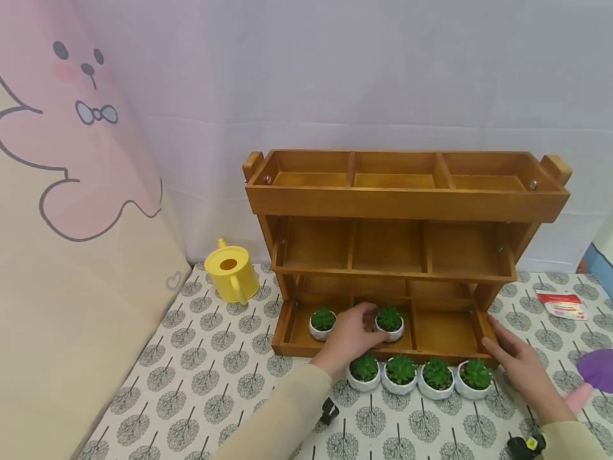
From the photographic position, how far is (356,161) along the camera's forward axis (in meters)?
0.478

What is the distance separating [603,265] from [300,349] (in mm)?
707

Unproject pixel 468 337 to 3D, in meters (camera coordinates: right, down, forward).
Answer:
(0.321, 0.236, 0.574)

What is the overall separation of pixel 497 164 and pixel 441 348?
1.221ft

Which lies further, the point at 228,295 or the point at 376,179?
the point at 228,295

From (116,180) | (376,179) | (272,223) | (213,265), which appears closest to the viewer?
(376,179)

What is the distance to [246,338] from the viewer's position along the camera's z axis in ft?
2.148

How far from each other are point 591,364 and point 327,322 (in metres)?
0.491

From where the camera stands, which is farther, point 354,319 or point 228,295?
point 228,295

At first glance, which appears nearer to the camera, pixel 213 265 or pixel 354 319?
pixel 354 319

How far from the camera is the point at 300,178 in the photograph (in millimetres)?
497

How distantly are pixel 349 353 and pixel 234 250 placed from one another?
0.356 metres

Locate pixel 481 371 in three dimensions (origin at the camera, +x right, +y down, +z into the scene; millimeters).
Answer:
(288, 258, 474)

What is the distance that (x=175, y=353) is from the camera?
2.124 feet

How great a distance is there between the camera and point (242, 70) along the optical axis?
544 mm

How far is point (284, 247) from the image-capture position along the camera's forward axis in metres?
0.564

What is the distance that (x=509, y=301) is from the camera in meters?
0.632

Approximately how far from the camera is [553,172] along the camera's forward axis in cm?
35.9

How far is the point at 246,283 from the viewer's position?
0.689m

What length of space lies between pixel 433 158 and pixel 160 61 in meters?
0.511

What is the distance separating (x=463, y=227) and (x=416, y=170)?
145 millimetres

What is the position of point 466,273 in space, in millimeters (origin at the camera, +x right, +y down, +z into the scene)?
(263, 80, 476)

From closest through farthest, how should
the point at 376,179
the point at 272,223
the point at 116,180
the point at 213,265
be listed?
the point at 376,179, the point at 272,223, the point at 116,180, the point at 213,265
